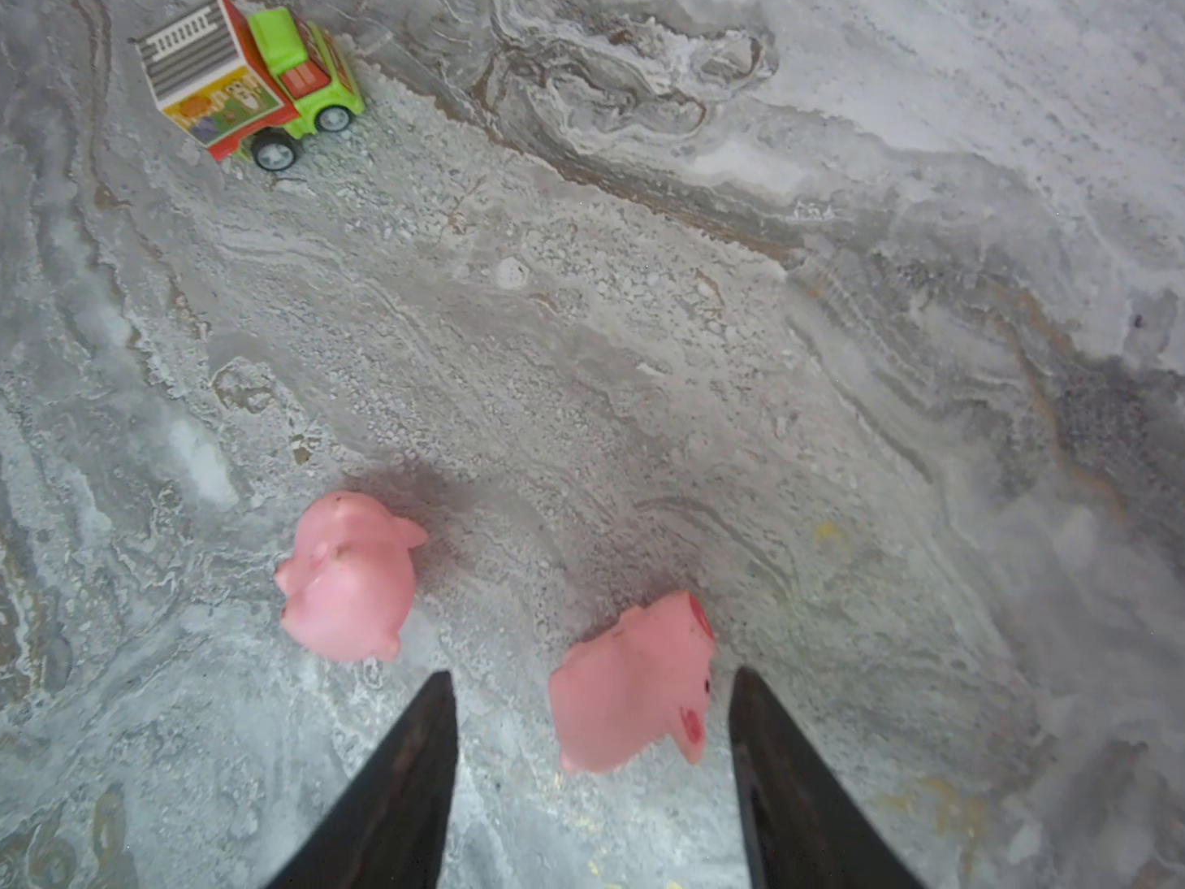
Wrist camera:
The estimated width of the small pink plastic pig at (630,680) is 1.6 in.
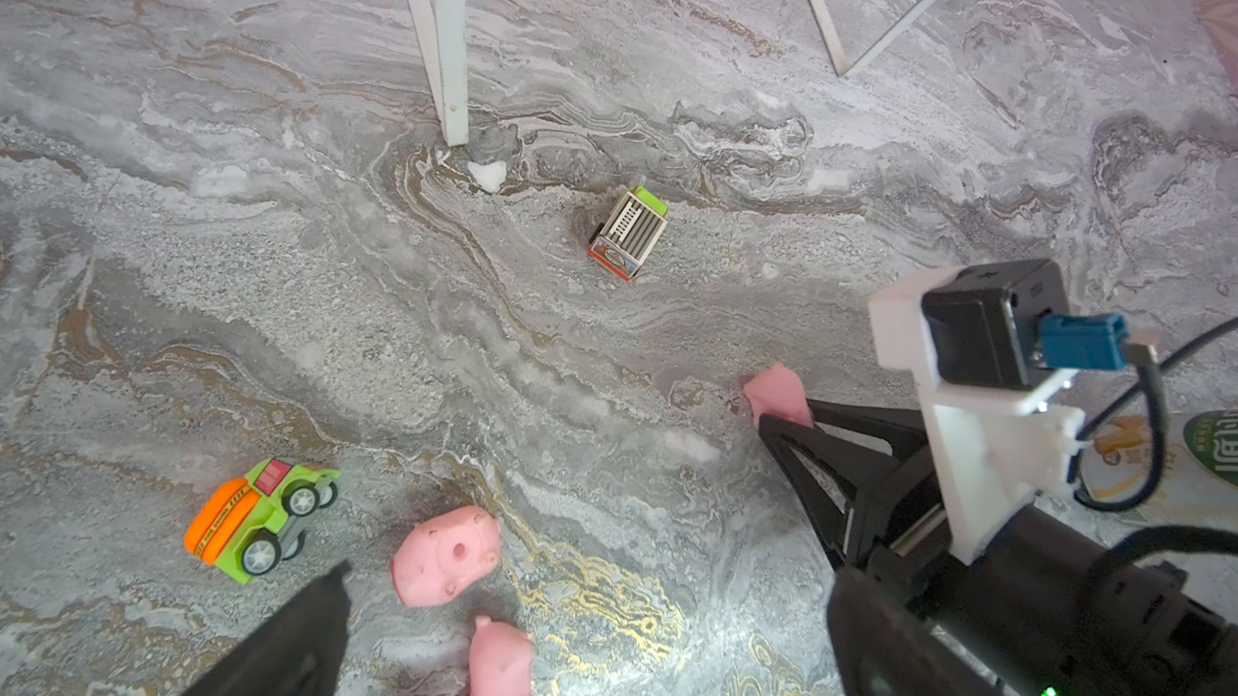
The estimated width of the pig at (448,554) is 1.2 in.
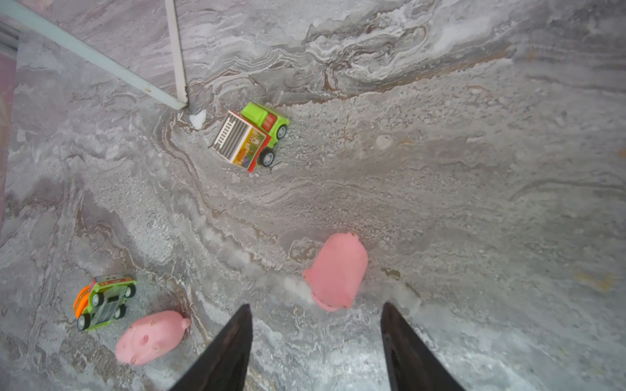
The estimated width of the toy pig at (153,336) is 1.2 in.
